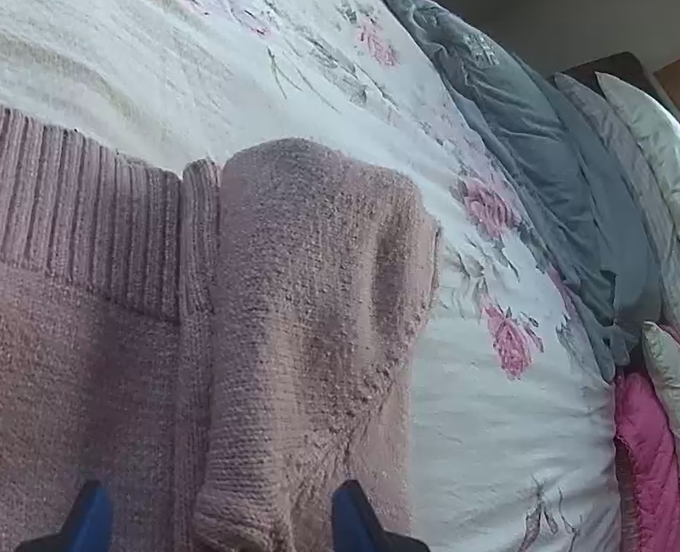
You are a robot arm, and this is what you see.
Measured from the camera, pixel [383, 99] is 655 millimeters away.
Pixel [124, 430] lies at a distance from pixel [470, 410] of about 317 millimeters.
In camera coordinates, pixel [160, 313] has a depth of 199 millimeters.
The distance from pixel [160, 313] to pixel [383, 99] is 534 millimeters.
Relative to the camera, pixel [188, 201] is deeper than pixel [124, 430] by 50 millimeters.
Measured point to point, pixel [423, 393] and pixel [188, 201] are 236 millimeters apart.
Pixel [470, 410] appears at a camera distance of 418 millimeters.
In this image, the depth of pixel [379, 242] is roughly 224 millimeters.
